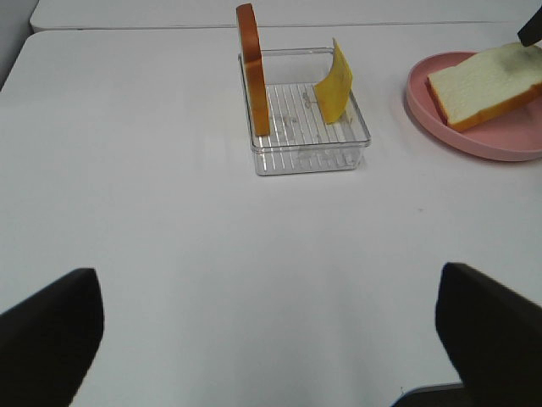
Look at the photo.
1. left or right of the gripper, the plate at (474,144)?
Right
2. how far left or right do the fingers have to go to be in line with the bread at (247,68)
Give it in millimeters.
18 mm to the left
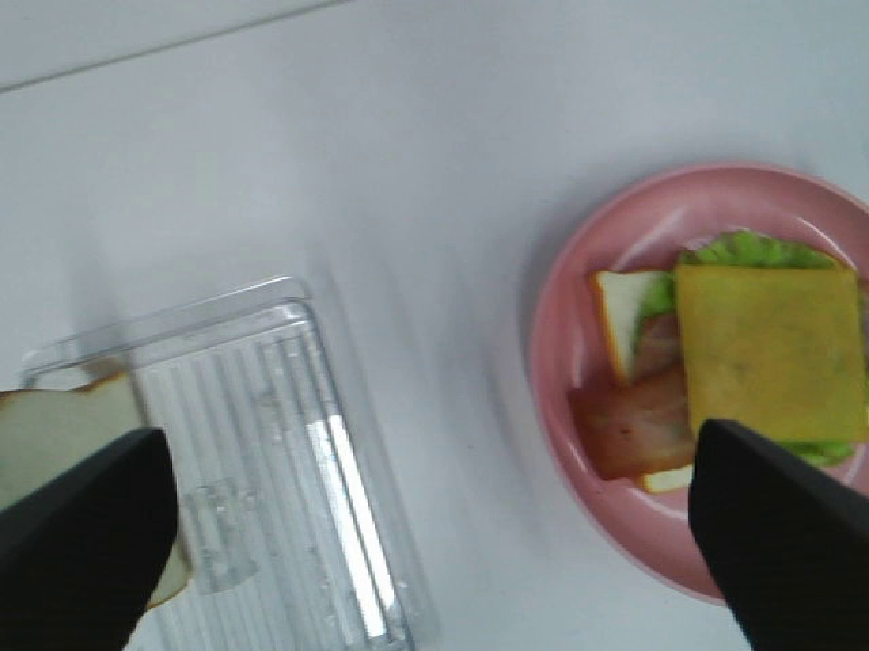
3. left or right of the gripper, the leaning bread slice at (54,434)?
Left
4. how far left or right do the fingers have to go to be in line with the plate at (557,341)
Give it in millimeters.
66 mm to the right
